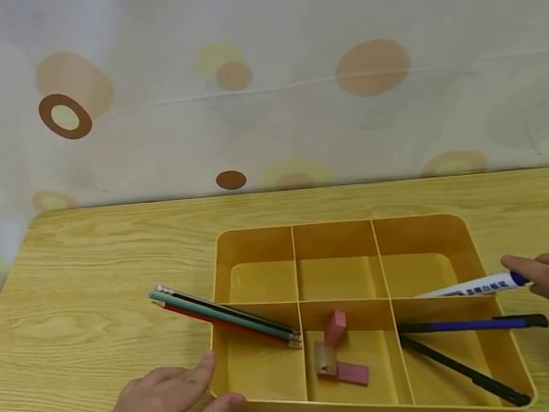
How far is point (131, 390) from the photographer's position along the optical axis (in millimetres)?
395

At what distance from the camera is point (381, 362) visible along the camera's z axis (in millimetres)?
496

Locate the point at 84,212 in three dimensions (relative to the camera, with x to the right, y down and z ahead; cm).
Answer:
(-30.7, 1.1, 70.6)

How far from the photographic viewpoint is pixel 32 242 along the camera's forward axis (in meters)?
0.672

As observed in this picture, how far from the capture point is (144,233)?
0.658m

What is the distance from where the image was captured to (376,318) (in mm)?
528

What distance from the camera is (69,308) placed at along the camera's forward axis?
57.8 centimetres

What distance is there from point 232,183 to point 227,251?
163 millimetres

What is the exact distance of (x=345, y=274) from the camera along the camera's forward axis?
1.903 ft

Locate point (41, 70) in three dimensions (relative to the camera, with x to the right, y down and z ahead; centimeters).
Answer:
(-27.6, -18.2, 50.9)

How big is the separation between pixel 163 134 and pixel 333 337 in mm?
349

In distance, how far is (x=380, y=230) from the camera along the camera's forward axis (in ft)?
1.738

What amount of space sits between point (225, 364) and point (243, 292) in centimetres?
10.2

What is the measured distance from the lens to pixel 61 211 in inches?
28.14

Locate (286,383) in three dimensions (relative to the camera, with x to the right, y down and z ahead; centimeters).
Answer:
(1.1, 20.6, 48.8)
